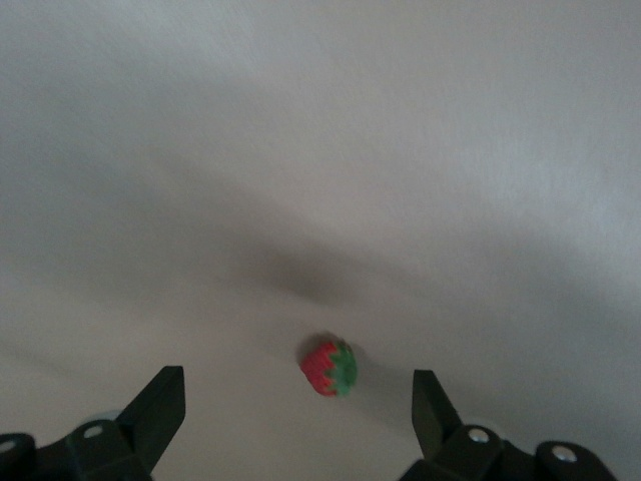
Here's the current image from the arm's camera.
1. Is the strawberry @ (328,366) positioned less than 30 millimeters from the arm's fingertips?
No
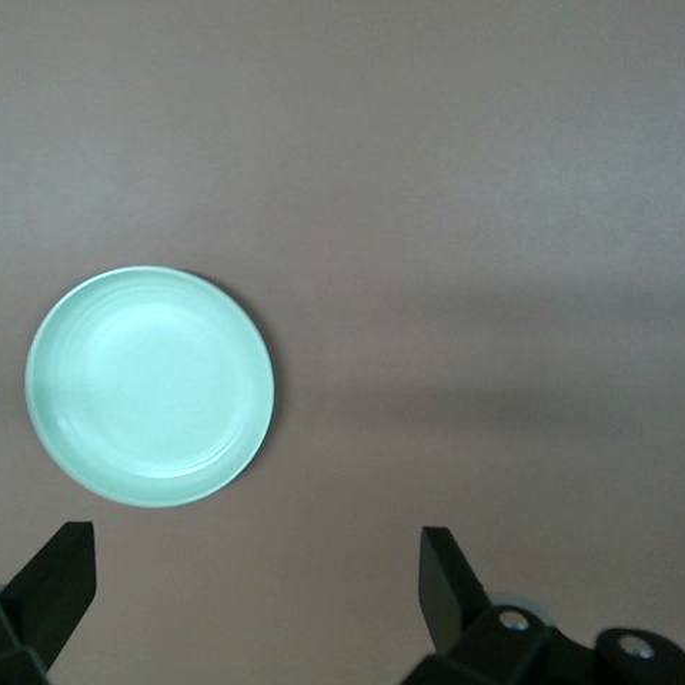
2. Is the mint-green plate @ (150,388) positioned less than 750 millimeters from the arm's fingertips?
Yes
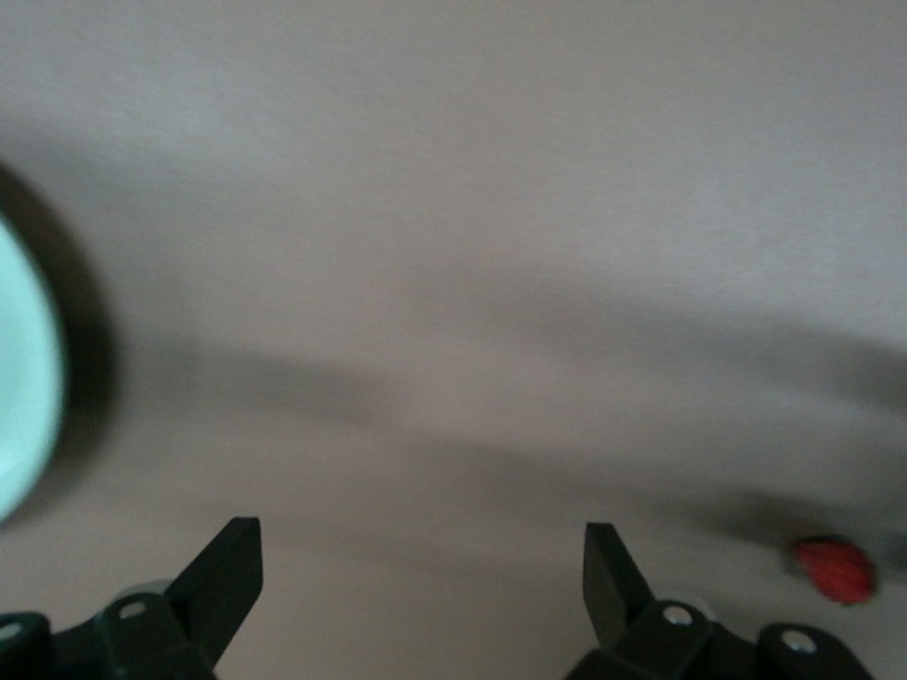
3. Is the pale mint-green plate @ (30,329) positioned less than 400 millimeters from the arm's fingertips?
Yes
